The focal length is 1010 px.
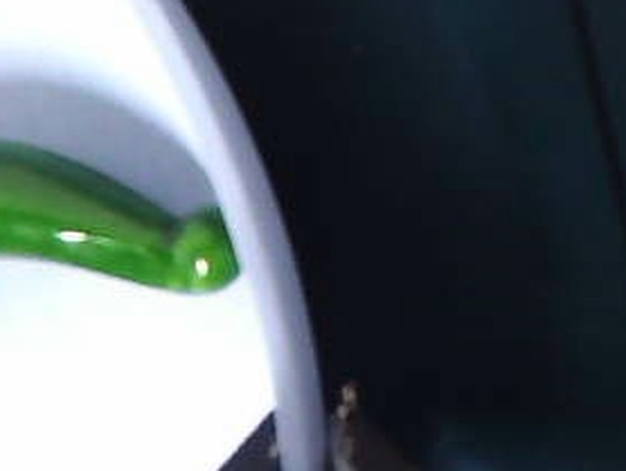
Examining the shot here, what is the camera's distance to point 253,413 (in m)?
0.14

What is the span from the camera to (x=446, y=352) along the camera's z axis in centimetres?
13.8

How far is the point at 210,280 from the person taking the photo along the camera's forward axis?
0.13 metres

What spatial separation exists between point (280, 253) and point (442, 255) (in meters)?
0.04

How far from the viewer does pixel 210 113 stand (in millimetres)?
104

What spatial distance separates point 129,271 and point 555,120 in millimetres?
58

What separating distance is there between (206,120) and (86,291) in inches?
2.41

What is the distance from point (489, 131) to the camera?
13.0cm

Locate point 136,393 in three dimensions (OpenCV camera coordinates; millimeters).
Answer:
(-27, 24, 155)

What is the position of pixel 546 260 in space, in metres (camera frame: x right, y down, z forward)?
(0.030, 0.003, 0.129)

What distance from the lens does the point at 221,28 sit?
5.86 inches

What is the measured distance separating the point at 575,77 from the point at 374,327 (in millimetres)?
44

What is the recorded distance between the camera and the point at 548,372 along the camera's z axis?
0.13 metres

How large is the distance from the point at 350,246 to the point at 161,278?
28 mm

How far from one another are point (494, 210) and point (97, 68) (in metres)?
0.06

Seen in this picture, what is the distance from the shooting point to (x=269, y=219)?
10.7cm

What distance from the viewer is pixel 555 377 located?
0.429 feet

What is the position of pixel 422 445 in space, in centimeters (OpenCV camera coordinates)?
(1.5, 2.9, 14.2)
